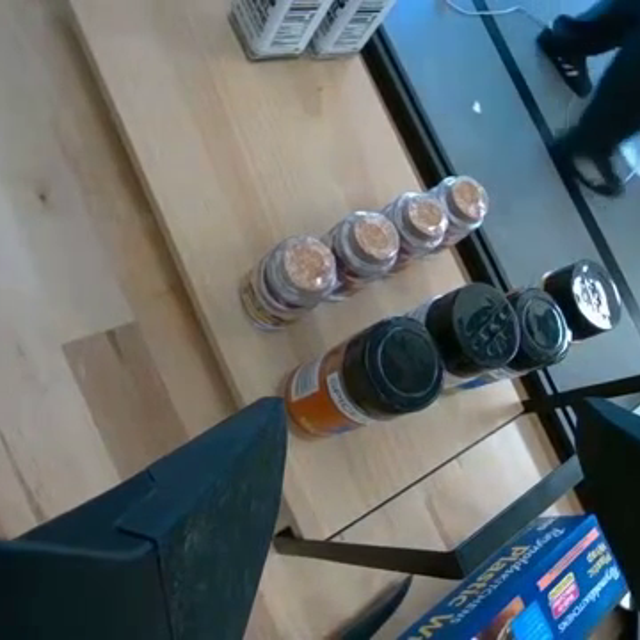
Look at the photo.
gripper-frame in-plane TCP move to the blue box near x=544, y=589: 3.8 in to the right / 9.5 in down
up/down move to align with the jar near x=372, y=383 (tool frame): 2.2 in down
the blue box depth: 14.8 in
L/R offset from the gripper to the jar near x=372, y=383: 0.6 in to the left
